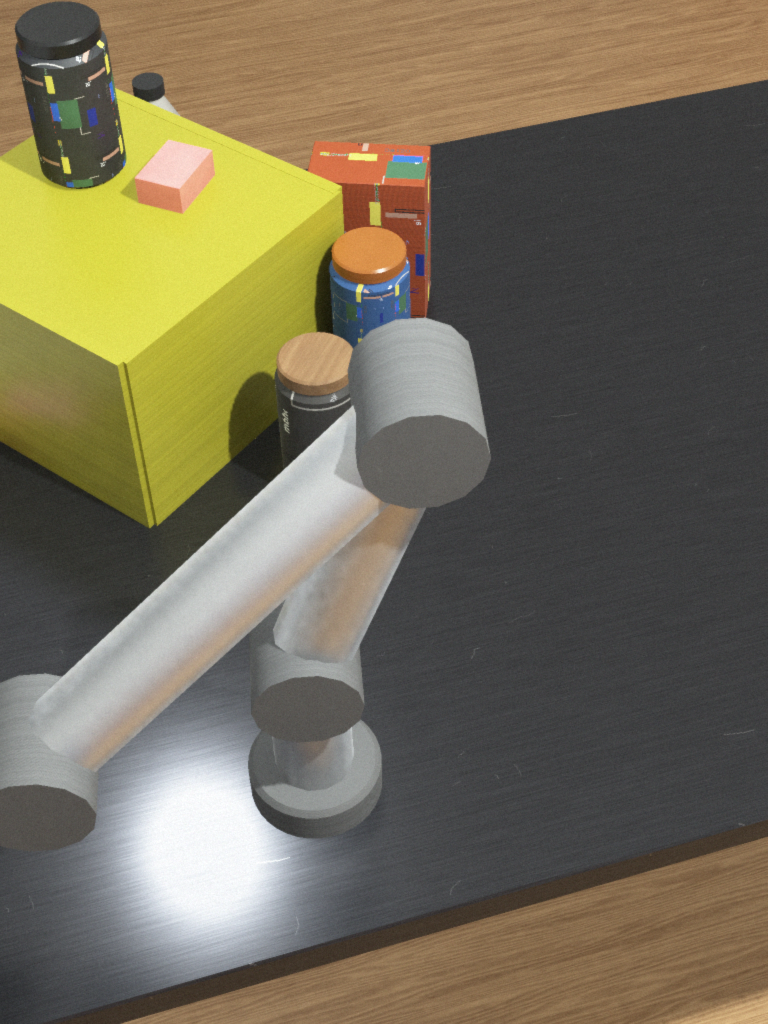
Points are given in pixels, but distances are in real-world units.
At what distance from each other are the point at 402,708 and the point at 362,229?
42.6cm

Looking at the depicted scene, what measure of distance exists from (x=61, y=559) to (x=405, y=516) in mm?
491

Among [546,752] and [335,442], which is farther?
[546,752]

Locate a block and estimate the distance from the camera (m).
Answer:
(175,176), 1.323 m

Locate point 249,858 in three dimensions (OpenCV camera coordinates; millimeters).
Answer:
(-96, 246, 1123)

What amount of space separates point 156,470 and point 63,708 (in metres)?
0.405

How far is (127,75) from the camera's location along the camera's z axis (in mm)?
3435

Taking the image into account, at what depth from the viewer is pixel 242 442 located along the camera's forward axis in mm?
1396

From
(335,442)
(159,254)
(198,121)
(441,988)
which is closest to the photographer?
(335,442)

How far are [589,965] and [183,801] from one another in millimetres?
1013

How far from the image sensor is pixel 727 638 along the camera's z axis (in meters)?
1.247

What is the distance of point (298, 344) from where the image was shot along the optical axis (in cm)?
128.5

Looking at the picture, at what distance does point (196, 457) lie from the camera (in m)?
1.345

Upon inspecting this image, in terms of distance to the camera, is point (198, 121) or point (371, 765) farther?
point (198, 121)

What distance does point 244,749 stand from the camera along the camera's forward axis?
3.891 feet

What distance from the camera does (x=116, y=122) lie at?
4.382 ft

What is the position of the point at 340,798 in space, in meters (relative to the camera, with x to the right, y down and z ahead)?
(-0.031, 0.202, 1.114)

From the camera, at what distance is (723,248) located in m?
1.578
